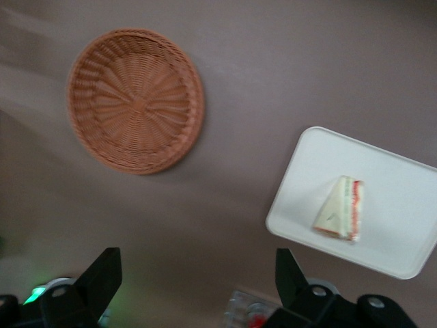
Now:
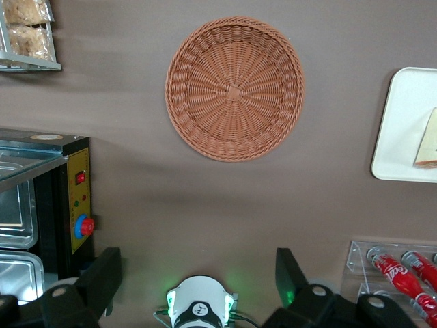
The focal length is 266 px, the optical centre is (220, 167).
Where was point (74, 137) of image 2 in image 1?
out of view
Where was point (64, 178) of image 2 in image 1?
out of view
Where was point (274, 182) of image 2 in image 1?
[166, 205]
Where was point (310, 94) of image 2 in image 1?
[217, 126]
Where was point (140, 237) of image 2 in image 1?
[24, 221]
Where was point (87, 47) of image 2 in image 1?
[11, 21]
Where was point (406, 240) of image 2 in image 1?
hidden
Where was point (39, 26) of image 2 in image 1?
out of view
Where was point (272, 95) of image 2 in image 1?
[177, 117]
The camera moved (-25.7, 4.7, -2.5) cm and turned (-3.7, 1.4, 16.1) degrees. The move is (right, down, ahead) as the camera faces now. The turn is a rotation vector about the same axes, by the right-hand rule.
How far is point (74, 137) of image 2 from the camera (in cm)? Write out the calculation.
Match in image 1: out of view, so can't triangulate
Estimated depth ≈ 60.3 cm
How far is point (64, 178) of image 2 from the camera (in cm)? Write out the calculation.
Match in image 1: out of view, so can't triangulate
Estimated depth ≈ 53.8 cm
